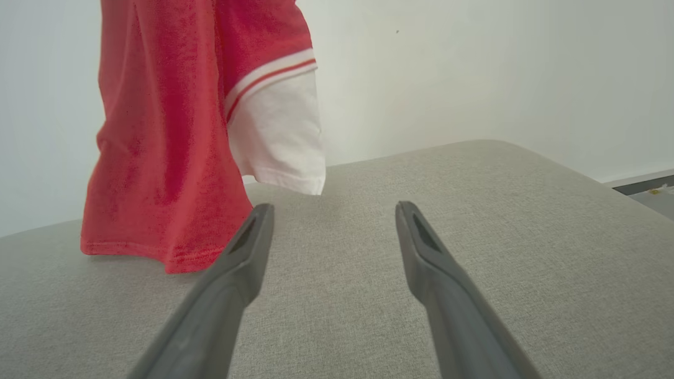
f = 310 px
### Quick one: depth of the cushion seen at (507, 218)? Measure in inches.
Approximately 12.5 in.

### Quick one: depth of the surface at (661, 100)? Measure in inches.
Approximately 29.1 in.

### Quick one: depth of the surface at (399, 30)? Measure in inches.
Approximately 24.7 in.

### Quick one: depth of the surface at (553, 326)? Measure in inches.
Approximately 8.4 in.

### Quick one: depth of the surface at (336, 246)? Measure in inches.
Approximately 12.3 in.

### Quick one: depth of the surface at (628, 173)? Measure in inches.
Approximately 32.9 in.

